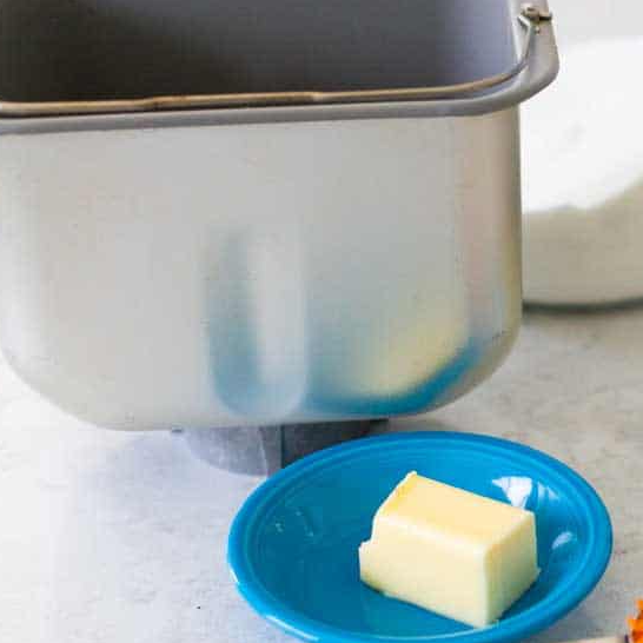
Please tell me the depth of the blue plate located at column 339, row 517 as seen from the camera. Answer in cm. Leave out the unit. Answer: 99.1
